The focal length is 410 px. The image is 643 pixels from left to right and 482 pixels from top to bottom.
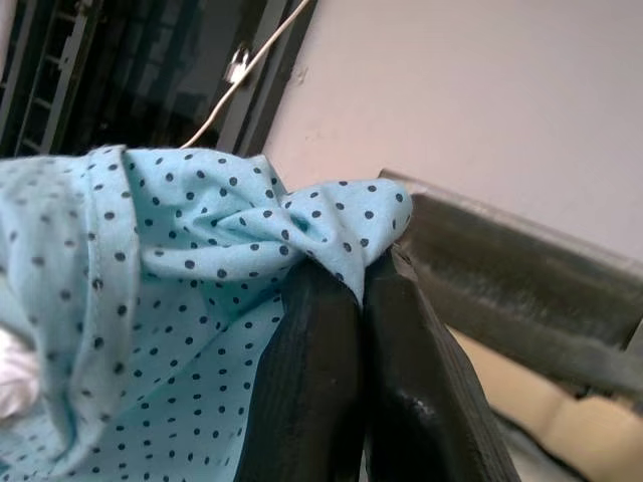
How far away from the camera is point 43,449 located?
0.087 meters

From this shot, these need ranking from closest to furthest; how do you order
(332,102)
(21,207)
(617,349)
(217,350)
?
(21,207), (217,350), (617,349), (332,102)

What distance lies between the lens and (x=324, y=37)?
0.818m

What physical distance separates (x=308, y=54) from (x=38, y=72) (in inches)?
29.59

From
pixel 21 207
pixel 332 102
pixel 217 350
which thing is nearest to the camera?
pixel 21 207

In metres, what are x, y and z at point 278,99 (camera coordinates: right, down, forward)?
(-0.090, -0.286, 0.856)

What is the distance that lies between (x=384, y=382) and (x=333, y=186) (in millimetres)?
44

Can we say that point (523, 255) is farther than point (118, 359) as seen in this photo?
Yes

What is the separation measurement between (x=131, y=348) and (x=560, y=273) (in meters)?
0.487

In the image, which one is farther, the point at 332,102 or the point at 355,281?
the point at 332,102

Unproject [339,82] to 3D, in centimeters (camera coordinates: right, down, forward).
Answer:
(3.5, -30.3, 80.6)

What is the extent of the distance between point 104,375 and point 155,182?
0.040 meters

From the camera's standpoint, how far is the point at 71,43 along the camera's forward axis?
1000 mm

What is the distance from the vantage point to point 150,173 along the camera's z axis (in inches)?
3.29

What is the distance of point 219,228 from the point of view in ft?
0.287

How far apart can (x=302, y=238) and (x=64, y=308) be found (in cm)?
4.6

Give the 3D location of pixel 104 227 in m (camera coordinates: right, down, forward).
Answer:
(-0.041, -0.002, 0.077)

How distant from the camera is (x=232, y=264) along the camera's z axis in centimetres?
8.2

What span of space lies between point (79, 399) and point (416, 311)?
0.069 m

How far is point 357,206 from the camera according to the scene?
0.086m

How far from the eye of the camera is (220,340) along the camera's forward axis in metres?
0.095

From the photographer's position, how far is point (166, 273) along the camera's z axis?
0.264 ft
